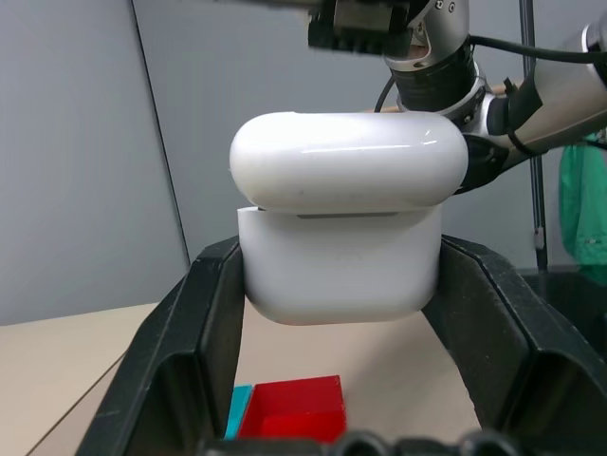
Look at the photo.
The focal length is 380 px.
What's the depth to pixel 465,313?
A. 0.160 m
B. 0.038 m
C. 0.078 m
C. 0.078 m
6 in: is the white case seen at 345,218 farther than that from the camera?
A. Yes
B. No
B. No
